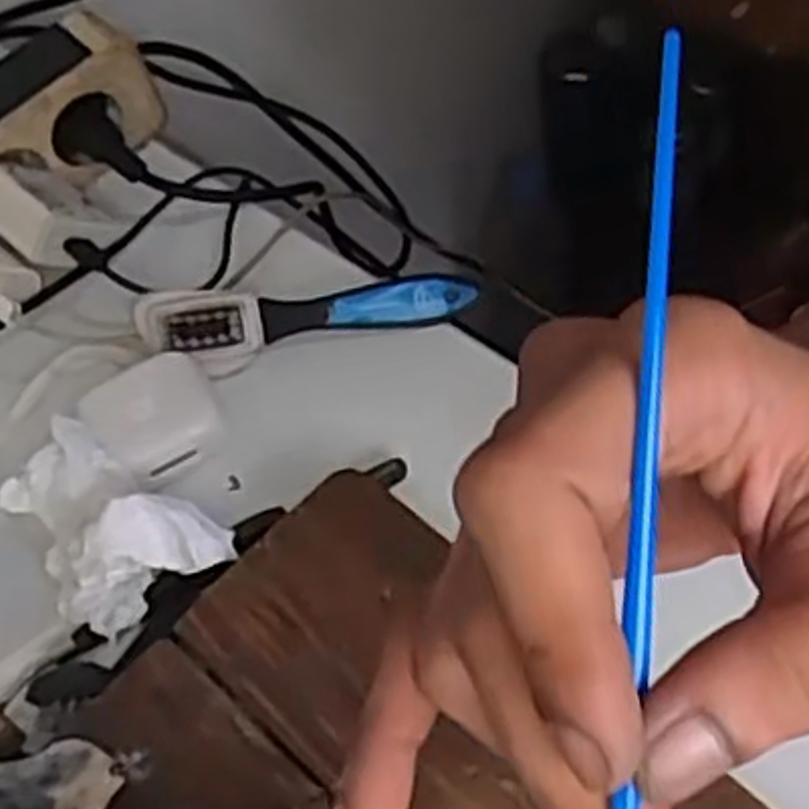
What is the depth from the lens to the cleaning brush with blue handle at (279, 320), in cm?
52.3
